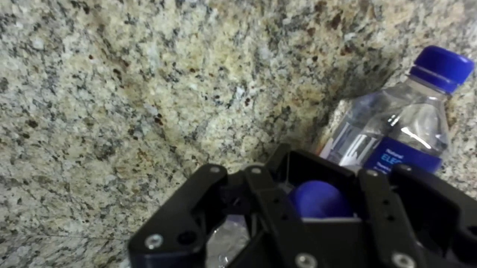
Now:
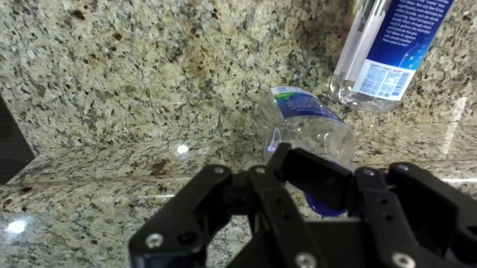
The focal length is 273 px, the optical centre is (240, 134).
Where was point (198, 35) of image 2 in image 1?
[136, 138]
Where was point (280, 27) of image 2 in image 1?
[235, 144]
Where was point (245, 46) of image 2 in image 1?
[192, 156]
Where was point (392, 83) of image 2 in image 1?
hidden
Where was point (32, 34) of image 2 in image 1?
out of view
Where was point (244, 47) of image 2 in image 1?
[191, 157]
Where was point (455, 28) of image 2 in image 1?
hidden
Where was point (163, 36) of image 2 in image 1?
[92, 132]
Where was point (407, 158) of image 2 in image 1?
out of view
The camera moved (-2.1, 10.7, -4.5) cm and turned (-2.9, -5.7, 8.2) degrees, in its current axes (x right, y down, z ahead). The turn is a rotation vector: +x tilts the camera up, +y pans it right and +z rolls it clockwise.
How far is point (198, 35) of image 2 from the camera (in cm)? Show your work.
Same point in image 1: (136, 138)
Lens distortion: small
With the camera's turn undone = (136, 138) rotated by (2.9, 5.7, -8.2) degrees = (167, 137)
Shift in y = 137 - 35 = 102 px
Pixels from centre = 137 - 134 = 3 px
Depth = (focal length * move down - pixels from centre * move ahead) / shift = (273 * 10.7 - 3 * (-4.5)) / 102 = (2921.1 - (-13.5)) / 102 = 2934.6 / 102 = 28.8 cm
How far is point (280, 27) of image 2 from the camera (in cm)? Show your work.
Same point in image 1: (235, 144)
Lens distortion: small
With the camera's turn undone = (235, 144) rotated by (2.9, 5.7, -8.2) degrees = (263, 129)
Shift in y = 129 - 27 = 102 px
Pixels from centre = 129 - 134 = -5 px
Depth = (focal length * move down - pixels from centre * move ahead) / shift = (273 * 10.7 - (-5) * (-4.5)) / 102 = (2921.1 - 22.5) / 102 = 2898.6 / 102 = 28.4 cm
